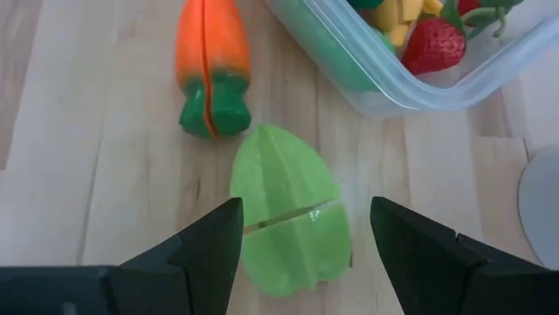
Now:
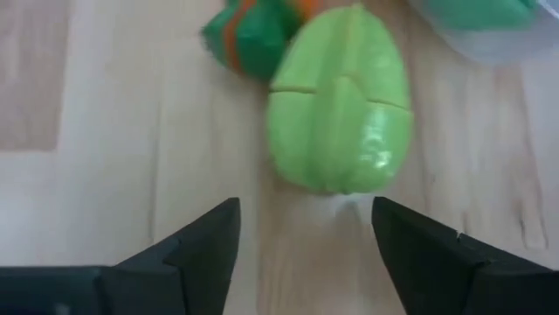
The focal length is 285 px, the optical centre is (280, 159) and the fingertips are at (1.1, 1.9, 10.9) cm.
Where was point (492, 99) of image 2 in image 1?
[379, 140]
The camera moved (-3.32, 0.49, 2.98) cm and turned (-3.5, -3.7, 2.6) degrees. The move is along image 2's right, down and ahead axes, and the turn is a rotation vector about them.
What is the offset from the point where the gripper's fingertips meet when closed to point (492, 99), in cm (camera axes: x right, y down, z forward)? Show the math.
Same point in image 1: (379, 140)
Lens distortion: small
With the camera's turn undone = (379, 140) rotated by (3.5, 3.7, -2.6) degrees = (399, 117)
Parallax in x = 399 - 492 = -93 px
Pixels from centre = 399 - 280 = 119 px
Depth = (focal length * move right - pixels from centre * move ahead) / parallax = (285 * (-3.32) - 119 * 2.98) / (-93) = (-946.2 - 354.62) / (-93) = -1300.82 / (-93) = 14.0 cm
Right of the camera = (x - centre x) * depth / focal length = (492 - 280) * 14.0 / 285 = 10.4 cm
Down from the camera = (y - centre y) * depth / focal length = (99 - 159) * 14.0 / 285 = -2.9 cm
From the fingertips = (right, down, depth) - fingertips = (10.4, -2.9, 14.0) - (1.1, 1.9, 10.9) = (9.3, -4.8, 3.1) cm
Between the fingers? no
